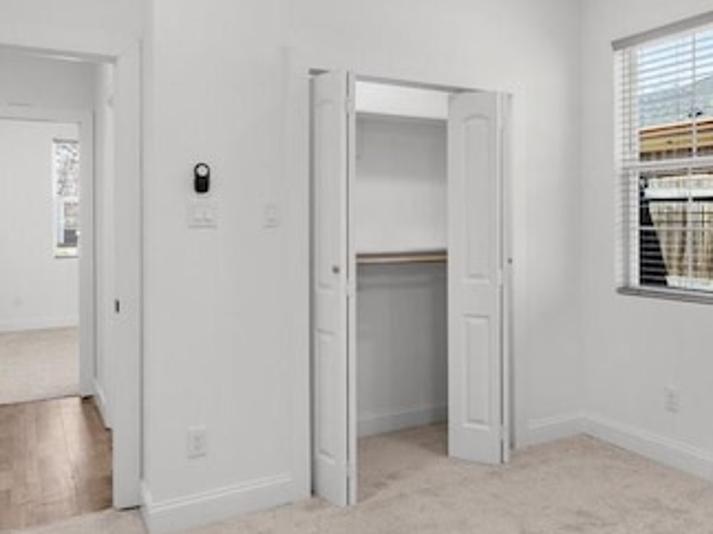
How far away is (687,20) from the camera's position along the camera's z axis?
3429 mm

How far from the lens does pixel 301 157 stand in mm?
3359

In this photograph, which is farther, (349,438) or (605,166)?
(605,166)

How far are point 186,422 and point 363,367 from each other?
142 cm

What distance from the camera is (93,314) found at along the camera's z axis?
18.0ft

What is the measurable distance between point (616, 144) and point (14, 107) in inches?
160

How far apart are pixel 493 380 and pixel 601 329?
83 cm

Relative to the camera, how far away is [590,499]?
3.28 m

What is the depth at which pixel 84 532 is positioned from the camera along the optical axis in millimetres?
3181

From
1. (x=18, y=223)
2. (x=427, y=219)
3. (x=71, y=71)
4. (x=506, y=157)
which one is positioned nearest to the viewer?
(x=506, y=157)

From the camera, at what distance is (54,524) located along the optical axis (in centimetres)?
329

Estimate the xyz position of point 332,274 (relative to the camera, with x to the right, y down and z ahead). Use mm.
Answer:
(-101, 30, 3301)

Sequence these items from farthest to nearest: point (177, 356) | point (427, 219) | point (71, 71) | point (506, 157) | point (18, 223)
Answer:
point (18, 223)
point (71, 71)
point (427, 219)
point (506, 157)
point (177, 356)

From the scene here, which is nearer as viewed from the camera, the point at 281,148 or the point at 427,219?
the point at 281,148

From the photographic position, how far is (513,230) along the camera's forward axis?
156 inches

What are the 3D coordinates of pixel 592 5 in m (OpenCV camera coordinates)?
(1.43, -1.59, 4.05)

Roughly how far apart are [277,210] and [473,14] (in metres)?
1.61

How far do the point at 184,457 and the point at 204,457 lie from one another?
8 cm

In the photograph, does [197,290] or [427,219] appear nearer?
[197,290]

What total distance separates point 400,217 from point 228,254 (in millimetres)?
1485

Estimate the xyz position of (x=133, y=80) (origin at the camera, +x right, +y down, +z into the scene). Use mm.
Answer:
(-990, -847, 3253)

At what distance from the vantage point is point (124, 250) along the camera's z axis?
3355 millimetres

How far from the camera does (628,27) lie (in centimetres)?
380
